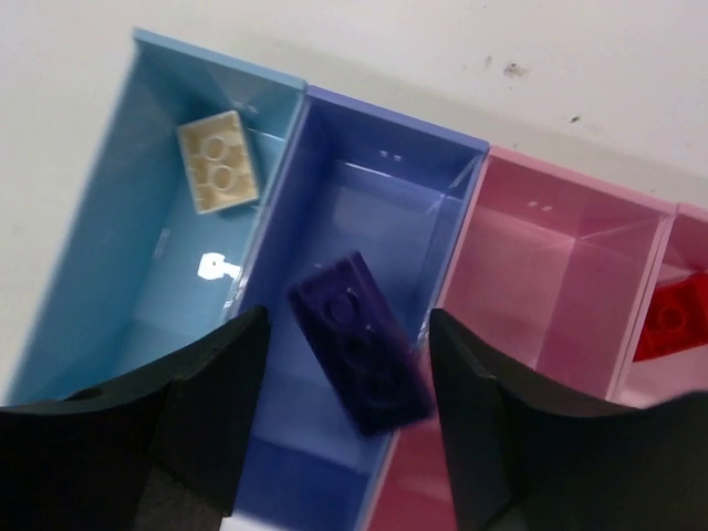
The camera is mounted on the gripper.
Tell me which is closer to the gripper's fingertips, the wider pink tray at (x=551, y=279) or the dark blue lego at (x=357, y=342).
The dark blue lego
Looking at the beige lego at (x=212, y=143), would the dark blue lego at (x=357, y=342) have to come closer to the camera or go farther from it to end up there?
Farther
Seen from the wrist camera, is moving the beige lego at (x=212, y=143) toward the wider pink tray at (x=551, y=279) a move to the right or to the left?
Right
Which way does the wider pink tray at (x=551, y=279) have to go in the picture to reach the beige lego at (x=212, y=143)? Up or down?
Up
